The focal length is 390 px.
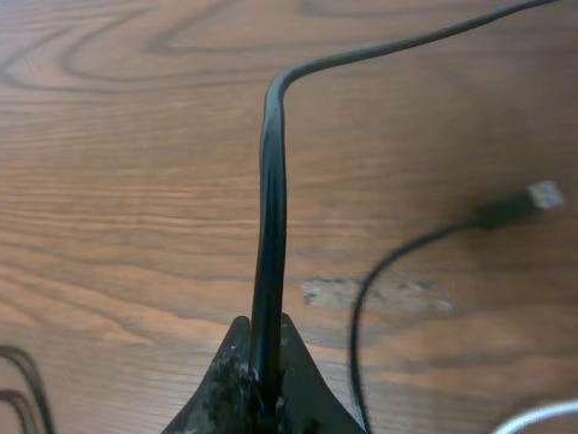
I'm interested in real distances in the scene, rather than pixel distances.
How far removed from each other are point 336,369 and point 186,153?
0.184 meters

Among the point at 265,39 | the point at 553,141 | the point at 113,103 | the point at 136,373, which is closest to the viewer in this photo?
the point at 553,141

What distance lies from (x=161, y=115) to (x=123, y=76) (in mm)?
65

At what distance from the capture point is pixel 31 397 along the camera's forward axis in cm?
26.8

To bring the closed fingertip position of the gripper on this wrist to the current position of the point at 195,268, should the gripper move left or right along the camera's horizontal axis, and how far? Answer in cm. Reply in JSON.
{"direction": "left", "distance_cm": 5.5}

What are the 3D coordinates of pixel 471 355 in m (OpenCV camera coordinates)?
(0.093, 0.071, 0.210)

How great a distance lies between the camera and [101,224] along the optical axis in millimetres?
295

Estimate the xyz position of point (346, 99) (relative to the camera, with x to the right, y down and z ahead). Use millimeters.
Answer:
(38, -80, 271)

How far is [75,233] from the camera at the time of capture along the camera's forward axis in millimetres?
300

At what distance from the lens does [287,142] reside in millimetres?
273

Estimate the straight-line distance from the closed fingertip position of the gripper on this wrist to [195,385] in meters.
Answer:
0.170

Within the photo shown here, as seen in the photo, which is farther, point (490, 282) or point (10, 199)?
point (10, 199)

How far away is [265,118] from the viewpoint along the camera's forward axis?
274 mm

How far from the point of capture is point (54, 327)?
280 mm

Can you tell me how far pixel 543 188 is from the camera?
8.85 inches

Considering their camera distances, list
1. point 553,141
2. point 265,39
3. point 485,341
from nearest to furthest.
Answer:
point 485,341
point 553,141
point 265,39

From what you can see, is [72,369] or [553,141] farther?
[72,369]

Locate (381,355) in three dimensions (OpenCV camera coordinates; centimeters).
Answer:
(5.0, 7.6, 22.0)

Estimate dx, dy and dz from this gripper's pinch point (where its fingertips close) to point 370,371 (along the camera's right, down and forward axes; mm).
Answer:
(53, 50, 125)

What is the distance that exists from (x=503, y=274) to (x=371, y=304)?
0.070 m

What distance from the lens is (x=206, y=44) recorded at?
0.319 meters

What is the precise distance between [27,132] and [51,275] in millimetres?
151

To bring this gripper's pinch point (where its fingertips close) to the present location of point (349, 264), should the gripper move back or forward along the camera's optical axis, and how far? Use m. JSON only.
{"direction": "forward", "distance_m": 0.144}

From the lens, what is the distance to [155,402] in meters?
0.244

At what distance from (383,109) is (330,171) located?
0.054m

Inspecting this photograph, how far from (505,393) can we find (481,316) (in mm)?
37

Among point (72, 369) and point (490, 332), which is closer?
point (490, 332)
